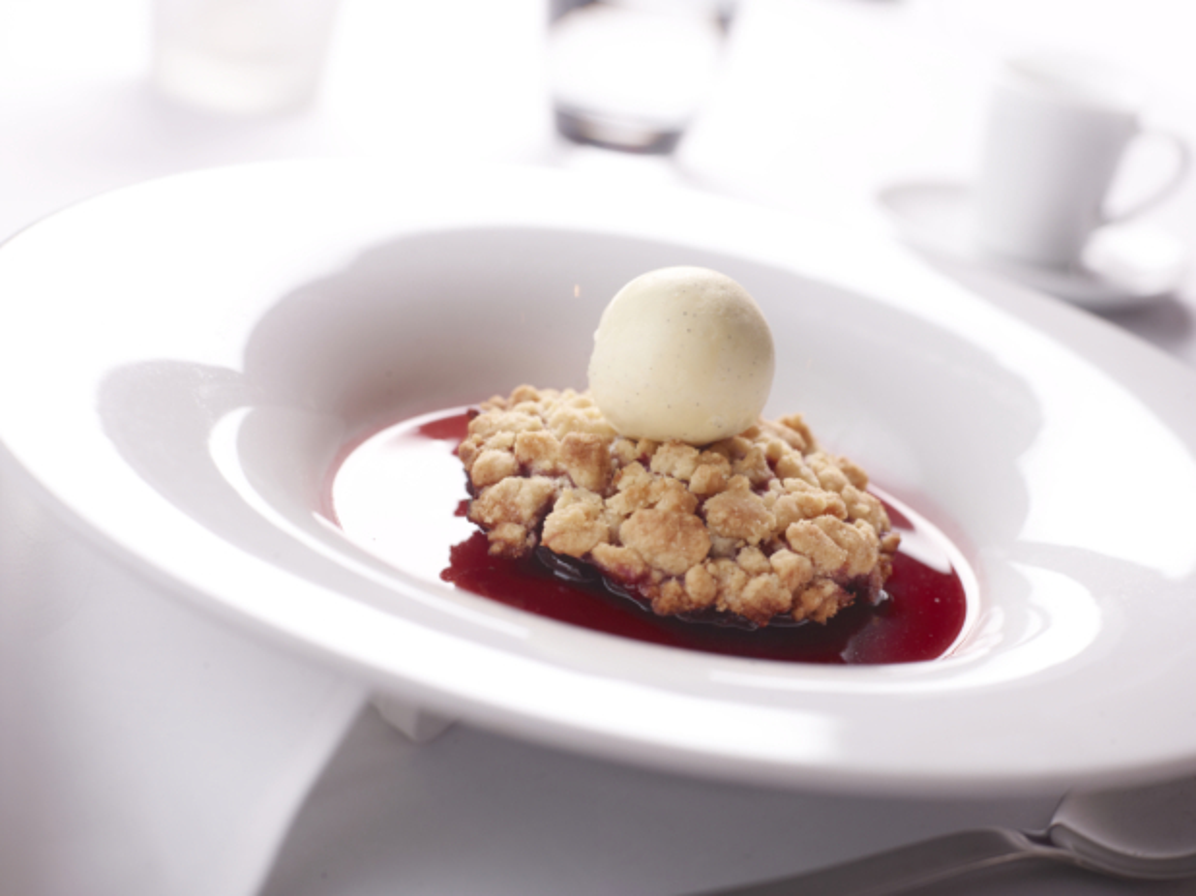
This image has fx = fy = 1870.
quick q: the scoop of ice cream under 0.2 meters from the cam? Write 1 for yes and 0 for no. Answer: 0
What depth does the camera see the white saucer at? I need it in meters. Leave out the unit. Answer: 0.590
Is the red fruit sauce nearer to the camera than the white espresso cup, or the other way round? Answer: red fruit sauce
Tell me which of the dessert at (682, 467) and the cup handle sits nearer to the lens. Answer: dessert
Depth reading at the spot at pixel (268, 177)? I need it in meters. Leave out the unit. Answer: 0.473
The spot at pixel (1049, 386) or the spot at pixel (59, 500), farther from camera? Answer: spot at pixel (1049, 386)
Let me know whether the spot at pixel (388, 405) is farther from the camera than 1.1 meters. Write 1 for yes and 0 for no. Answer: 0
